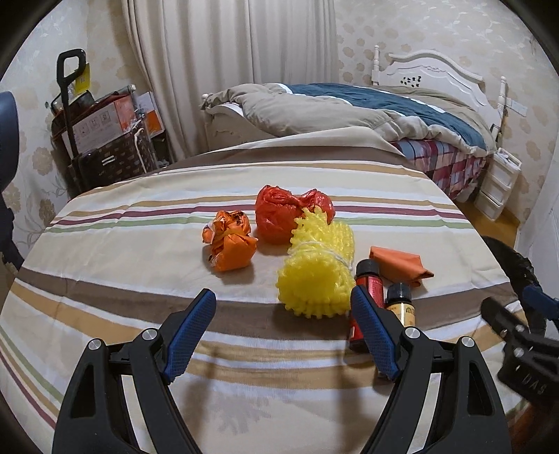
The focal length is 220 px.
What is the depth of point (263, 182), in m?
0.286
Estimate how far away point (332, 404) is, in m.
0.099
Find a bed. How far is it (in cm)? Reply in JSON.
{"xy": [401, 115], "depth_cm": 44.6}
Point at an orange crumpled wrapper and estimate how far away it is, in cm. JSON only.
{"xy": [231, 240], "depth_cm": 16.3}
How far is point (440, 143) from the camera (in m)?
0.572
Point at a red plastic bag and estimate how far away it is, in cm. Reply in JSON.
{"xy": [282, 213], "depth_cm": 18.3}
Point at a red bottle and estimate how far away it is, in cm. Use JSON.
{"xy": [374, 286], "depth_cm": 14.0}
